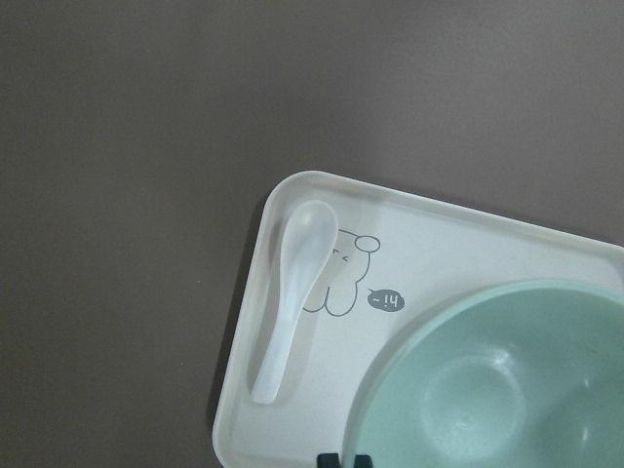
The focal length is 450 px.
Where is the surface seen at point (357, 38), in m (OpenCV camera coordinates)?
(0.032, -0.143, 0.326)

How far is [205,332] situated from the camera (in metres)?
0.318

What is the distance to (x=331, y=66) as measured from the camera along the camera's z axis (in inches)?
12.76

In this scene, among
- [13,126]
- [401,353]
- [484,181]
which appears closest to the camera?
[401,353]

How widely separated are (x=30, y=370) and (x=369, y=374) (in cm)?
23.6

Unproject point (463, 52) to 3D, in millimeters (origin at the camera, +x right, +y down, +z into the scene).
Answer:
(113, -138, 338)

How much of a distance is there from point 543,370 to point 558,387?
0.010m

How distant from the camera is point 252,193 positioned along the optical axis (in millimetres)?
319

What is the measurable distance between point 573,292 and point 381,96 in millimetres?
200

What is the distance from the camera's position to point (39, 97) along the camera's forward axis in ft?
0.972

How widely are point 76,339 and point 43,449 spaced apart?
7.8 cm

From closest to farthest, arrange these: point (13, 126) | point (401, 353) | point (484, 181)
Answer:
point (401, 353) → point (13, 126) → point (484, 181)

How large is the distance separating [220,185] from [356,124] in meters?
0.107

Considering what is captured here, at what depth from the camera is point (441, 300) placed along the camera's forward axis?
0.341 metres

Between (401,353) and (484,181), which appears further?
(484,181)

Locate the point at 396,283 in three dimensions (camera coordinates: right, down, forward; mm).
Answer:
(62, 34, 335)

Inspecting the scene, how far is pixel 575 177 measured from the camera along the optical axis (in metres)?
0.356

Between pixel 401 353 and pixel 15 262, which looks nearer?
pixel 401 353

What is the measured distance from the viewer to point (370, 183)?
331 millimetres

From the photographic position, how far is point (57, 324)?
0.303 m

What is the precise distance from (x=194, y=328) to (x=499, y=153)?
26.0 cm

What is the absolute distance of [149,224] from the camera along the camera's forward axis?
0.309 metres
